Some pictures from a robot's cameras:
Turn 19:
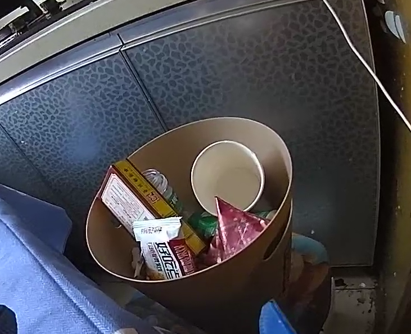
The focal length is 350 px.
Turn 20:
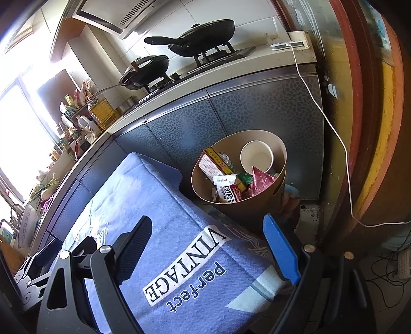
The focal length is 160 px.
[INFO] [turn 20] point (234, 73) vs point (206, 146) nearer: point (234, 73)
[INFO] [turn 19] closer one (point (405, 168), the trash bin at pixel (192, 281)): trash bin at pixel (192, 281)
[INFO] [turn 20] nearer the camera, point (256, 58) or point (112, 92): point (256, 58)
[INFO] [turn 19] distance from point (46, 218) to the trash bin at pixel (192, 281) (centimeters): 45
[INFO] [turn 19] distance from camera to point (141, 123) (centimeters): 61
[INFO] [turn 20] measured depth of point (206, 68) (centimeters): 47
